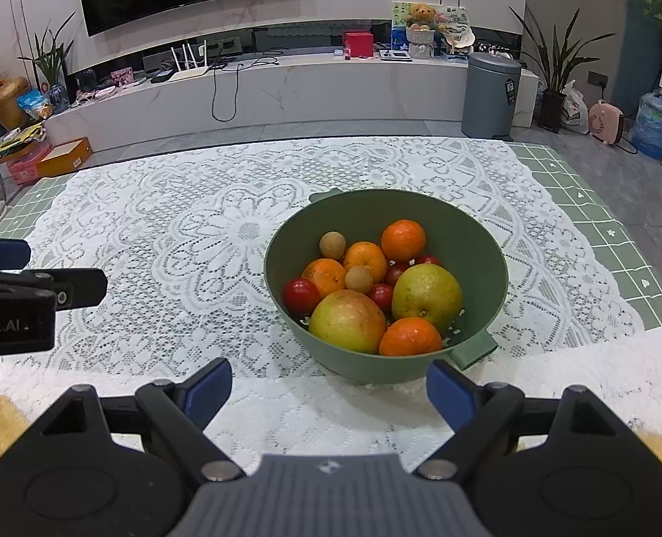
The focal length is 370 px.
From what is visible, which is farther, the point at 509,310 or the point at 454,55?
the point at 454,55

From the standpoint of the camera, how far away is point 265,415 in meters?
0.281

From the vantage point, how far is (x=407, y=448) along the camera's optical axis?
255mm

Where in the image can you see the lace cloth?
(188, 241)

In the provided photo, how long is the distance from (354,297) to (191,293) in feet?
0.629

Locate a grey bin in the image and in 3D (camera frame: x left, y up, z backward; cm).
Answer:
(492, 93), at (-70.7, 77.5, -138.6)

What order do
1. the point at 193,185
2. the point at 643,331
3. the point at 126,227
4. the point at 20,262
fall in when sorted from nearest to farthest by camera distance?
the point at 20,262
the point at 643,331
the point at 126,227
the point at 193,185

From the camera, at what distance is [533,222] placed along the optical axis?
1.458 feet

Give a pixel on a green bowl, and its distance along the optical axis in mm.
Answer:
[484, 260], 306 mm

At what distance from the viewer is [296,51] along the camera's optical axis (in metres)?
1.729

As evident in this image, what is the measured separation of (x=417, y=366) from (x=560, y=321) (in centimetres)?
20.3

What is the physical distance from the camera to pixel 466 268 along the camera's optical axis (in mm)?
332

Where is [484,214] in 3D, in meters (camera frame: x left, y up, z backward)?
(-0.204, 0.073, -0.459)

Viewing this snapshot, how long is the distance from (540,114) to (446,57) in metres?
0.619

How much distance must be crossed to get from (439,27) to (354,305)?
1.855m

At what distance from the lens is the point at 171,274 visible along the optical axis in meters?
0.406

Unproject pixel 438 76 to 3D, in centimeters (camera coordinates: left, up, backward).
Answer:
(-51.7, 92.9, -155.6)

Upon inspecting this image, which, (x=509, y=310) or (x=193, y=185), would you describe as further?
(x=193, y=185)

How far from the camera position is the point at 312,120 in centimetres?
173.6

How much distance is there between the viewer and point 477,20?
1.542 m
